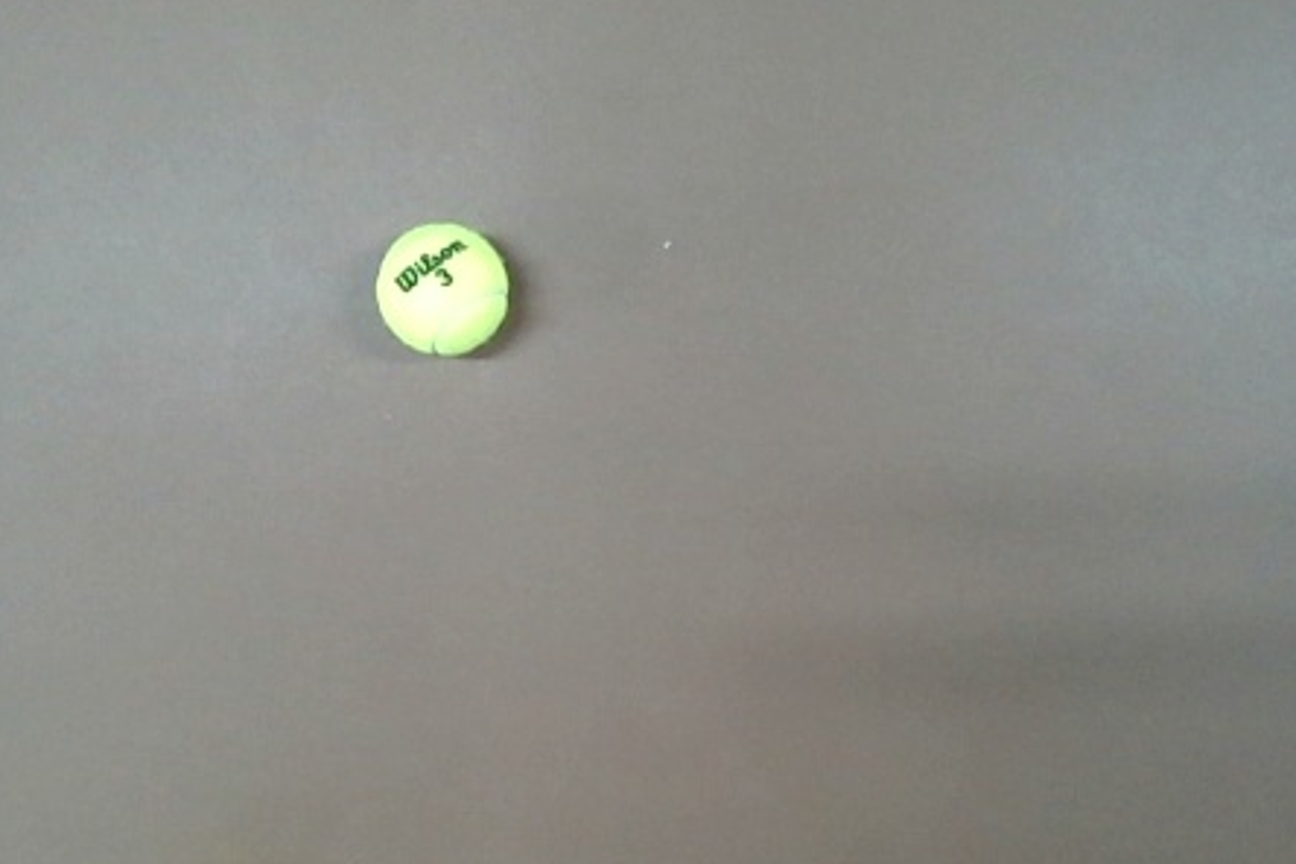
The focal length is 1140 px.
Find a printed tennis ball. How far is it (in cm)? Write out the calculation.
Position in the image: (445, 272)
Edges: (442, 223), (442, 354)
Span in the image = 354 − 223 = 131 px
Actual span ≈ 6.8 cm
Depth = focal length × actual span / span in the image = 1140 × 6.8 / 131 = 59.2 cm
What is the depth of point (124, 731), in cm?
68.4
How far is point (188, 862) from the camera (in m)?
0.695
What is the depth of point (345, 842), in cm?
68.9
